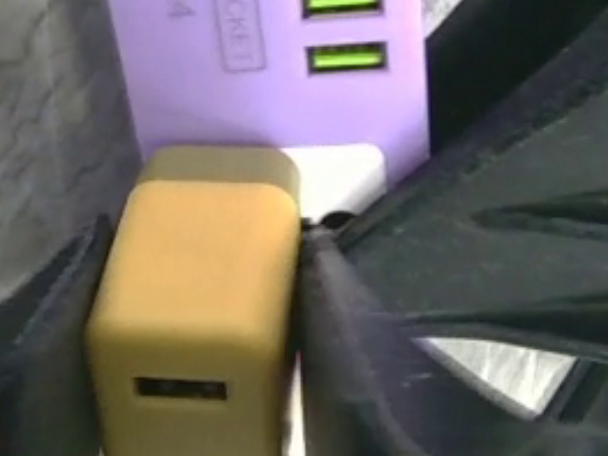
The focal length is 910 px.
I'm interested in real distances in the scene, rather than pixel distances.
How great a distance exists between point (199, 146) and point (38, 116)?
0.036 meters

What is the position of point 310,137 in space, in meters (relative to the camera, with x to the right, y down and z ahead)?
(0.001, -0.015, 0.148)

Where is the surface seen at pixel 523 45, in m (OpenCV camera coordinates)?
(0.041, -0.034, 0.170)

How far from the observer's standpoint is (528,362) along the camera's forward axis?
360 millimetres

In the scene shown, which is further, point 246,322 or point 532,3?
point 532,3

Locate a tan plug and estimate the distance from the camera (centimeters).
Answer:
[197, 325], 11.8 centimeters

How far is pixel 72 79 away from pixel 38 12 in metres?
0.015

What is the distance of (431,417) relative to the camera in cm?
7.9

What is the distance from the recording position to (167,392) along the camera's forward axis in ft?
0.409

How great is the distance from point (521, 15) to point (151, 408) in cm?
9.8

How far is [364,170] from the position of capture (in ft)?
0.493

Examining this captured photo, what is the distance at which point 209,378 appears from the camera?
0.121 metres

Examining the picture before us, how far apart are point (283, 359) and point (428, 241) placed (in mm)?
37

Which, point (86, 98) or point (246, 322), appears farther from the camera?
point (86, 98)

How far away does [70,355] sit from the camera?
10.9 centimetres

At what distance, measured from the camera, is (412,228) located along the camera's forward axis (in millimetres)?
148

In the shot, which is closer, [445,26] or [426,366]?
[426,366]

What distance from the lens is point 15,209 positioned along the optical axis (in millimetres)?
163
